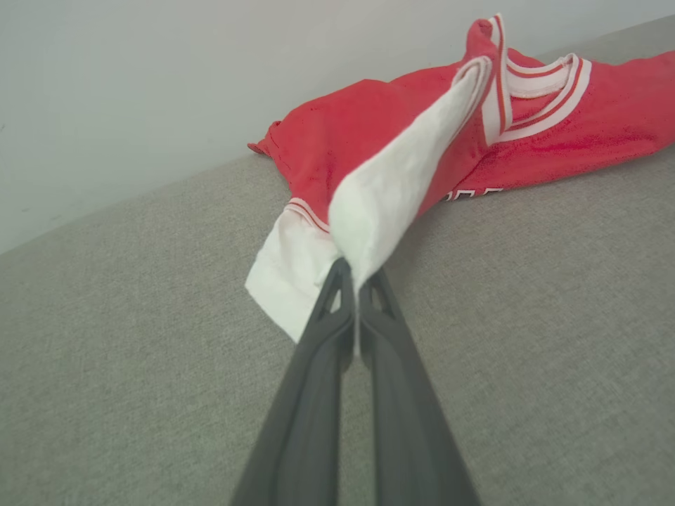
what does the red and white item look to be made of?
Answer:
Soft fabric
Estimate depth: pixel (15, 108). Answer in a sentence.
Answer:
I'd estimate 0.423 meters.
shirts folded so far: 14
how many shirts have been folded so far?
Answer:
14 shirts
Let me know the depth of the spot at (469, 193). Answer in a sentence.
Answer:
It's 0.245 meters away.
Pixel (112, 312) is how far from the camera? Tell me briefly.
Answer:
About 0.248 meters from the camera.
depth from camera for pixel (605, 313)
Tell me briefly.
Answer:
Maybe 0.174 meters.
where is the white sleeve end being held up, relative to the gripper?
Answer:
It is pinched between the tips of the gripper's two fingers.
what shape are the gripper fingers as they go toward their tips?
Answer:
They are long and narrow, tapering toward the tips.
